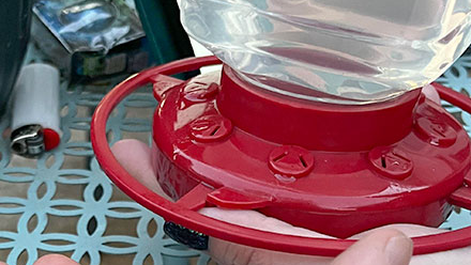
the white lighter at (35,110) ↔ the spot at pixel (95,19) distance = 7.5 cm
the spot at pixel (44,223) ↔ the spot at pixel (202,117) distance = 9.8 cm
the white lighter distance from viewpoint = 52.1 cm
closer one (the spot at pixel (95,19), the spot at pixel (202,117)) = the spot at pixel (202,117)
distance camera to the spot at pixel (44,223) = 48.1 cm
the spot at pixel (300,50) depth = 47.0 cm
